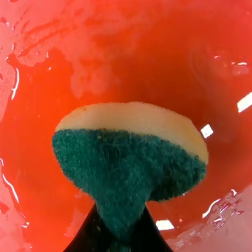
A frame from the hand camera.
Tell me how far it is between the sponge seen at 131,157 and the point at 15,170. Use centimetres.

Approx. 10.0 cm

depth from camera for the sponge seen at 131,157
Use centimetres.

Approx. 6.8 cm

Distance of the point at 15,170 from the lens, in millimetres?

Approx. 137 mm

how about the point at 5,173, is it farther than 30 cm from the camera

Nope

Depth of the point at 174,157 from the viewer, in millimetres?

Approx. 70 mm

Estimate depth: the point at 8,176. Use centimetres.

Approx. 13.7 cm

